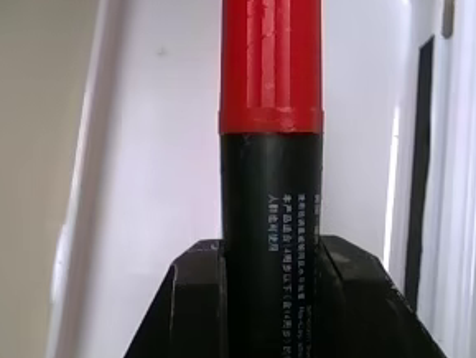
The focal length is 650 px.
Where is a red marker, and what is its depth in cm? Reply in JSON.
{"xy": [272, 43], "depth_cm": 10.3}
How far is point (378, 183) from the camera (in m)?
0.16
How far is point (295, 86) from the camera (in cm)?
10.3
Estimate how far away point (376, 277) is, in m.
0.10
